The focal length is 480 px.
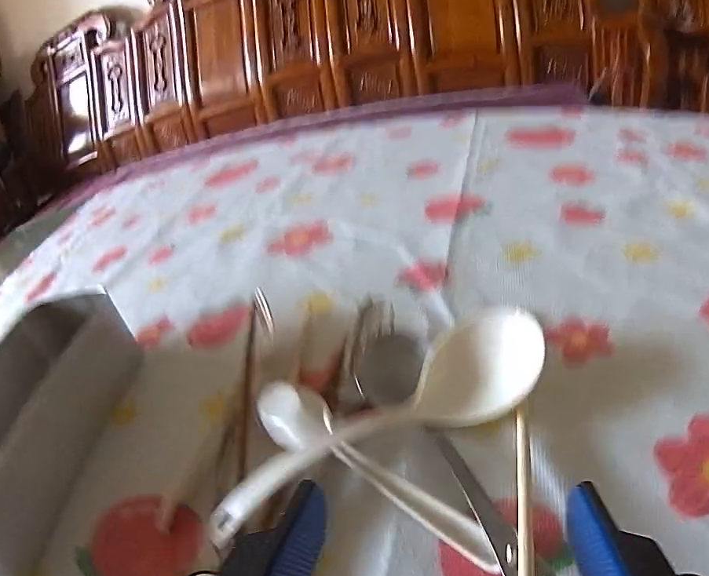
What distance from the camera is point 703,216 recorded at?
303 mm

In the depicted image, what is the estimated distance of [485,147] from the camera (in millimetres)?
490

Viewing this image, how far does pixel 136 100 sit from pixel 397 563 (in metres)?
1.733

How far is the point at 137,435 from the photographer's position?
259 mm

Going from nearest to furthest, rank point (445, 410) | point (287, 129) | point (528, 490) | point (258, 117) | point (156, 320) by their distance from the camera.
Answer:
point (528, 490), point (445, 410), point (156, 320), point (287, 129), point (258, 117)

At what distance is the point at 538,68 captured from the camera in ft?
3.547

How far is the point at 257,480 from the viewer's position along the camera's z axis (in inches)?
7.29

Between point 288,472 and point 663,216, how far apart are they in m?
0.319

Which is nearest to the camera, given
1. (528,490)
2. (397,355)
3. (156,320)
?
(528,490)

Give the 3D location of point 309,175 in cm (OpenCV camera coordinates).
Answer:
(-5.2, -12.6, 53.0)

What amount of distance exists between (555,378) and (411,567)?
0.114m

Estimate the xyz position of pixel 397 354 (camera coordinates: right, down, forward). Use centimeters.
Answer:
(2.1, 3.3, 23.8)

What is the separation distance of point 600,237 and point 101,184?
1.621 meters

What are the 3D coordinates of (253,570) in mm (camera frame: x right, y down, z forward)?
(-21, 50, 76)

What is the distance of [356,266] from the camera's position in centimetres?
34.2

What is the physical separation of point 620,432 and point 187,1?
1.646 metres

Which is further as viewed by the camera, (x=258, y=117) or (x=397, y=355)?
(x=258, y=117)

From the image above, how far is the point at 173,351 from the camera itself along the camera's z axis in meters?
0.317

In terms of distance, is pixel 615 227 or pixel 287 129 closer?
pixel 615 227

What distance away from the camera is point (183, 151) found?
1.415m

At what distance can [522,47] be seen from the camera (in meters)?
1.073

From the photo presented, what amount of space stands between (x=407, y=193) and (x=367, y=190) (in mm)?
44

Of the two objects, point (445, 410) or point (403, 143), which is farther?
point (403, 143)
